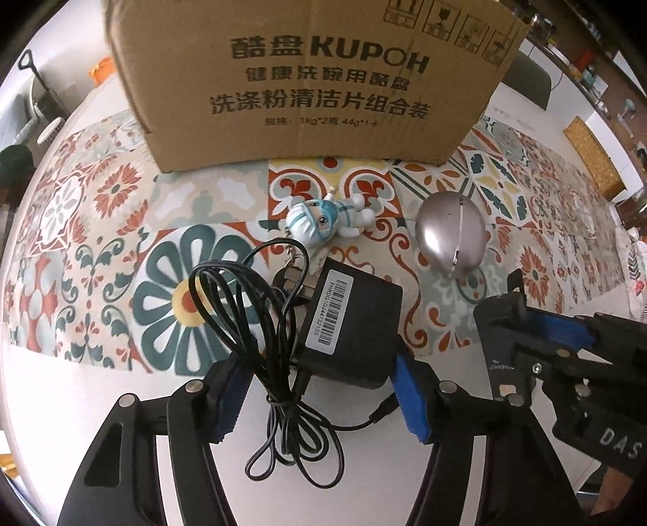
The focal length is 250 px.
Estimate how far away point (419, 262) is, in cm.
15.3
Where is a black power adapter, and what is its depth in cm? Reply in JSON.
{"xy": [349, 329], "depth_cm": 10.0}
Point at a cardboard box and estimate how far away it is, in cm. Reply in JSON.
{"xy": [225, 81], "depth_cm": 9.3}
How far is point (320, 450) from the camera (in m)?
0.109
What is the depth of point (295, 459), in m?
0.093
